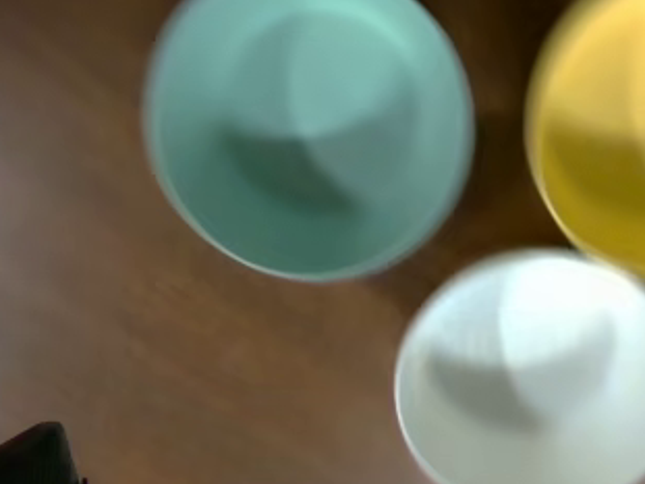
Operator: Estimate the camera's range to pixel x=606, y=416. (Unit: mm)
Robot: Depth: 302 mm.
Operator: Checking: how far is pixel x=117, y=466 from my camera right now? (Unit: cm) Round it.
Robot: It's roughly 37 cm from the lens.
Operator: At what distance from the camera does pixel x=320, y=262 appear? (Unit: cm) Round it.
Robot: About 28 cm.
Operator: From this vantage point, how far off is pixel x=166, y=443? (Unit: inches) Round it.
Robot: 14 in from the camera.
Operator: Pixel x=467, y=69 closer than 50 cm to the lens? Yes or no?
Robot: Yes
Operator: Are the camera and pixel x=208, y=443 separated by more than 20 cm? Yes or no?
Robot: Yes
